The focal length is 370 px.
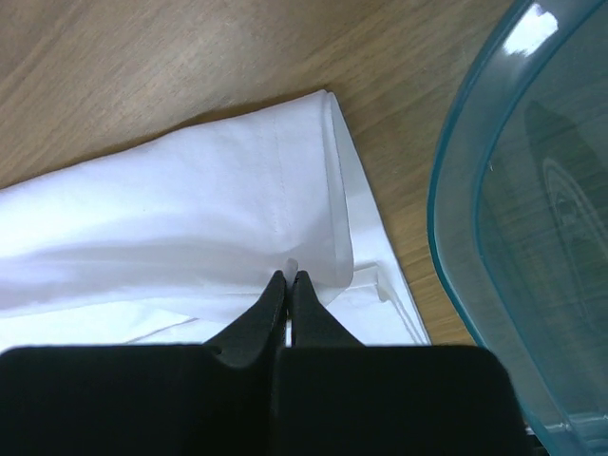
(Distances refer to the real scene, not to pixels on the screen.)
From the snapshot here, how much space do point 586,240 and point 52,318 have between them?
1.152 feet

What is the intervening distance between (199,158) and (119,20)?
0.209 ft

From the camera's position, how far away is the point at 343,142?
169mm

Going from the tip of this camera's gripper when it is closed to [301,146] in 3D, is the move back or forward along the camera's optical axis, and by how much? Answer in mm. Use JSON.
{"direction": "forward", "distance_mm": 23}

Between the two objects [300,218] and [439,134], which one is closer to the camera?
[439,134]

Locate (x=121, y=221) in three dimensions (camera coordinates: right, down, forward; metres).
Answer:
(-0.104, -0.005, 0.207)

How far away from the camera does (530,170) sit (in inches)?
6.66

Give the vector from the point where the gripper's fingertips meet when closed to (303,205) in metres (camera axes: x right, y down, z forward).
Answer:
(0.004, -0.032, 0.041)

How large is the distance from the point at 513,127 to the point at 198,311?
209mm

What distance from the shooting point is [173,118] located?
172mm

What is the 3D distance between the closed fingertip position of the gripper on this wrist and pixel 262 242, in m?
0.06

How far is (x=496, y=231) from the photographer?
0.19 metres

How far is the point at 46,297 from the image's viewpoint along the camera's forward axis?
0.828ft

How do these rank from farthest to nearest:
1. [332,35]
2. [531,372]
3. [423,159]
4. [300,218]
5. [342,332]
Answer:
[531,372]
[300,218]
[423,159]
[332,35]
[342,332]

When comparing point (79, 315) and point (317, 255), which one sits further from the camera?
point (79, 315)

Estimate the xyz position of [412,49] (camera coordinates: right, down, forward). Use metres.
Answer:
(0.042, -0.071, 0.146)

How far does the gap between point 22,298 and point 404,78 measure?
279 mm

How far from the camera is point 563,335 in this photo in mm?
230

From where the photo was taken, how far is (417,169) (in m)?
0.17

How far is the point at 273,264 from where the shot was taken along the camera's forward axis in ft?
0.71

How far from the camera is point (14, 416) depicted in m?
0.03

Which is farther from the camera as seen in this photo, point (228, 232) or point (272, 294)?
point (228, 232)

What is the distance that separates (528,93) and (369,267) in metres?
0.11

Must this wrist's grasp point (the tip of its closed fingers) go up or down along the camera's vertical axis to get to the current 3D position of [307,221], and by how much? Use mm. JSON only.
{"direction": "up", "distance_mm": 24}

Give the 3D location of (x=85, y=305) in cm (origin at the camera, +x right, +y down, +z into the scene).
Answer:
(-15.3, 5.2, 25.5)

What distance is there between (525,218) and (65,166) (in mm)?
238

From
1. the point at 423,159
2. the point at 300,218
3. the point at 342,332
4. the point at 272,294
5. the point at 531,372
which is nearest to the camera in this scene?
the point at 342,332
